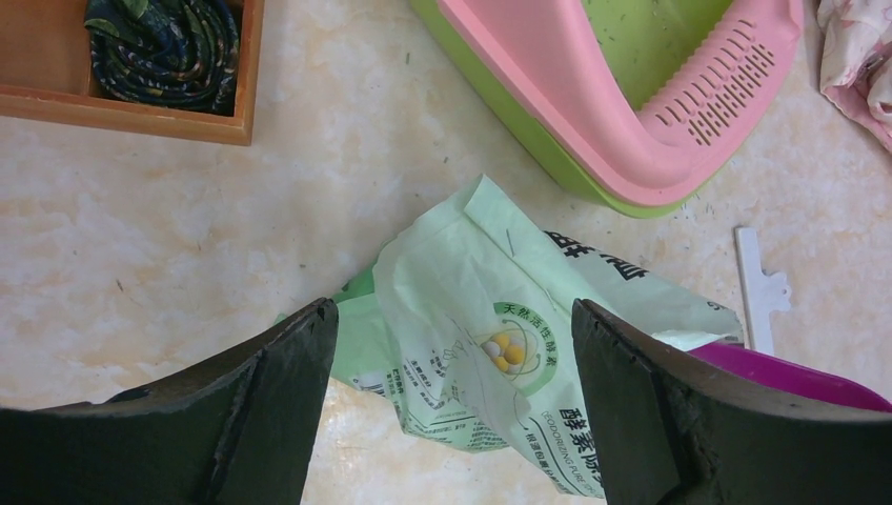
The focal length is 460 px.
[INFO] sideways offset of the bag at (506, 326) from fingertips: 2.4 cm to the right
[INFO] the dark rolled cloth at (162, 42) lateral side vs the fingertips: left
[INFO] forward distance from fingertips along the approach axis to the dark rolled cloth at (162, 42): 18.8 cm
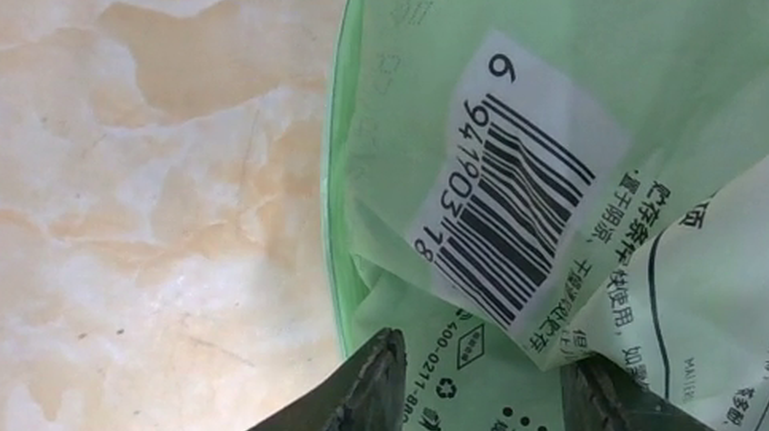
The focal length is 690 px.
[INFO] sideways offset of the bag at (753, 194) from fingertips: 4.4 cm to the right
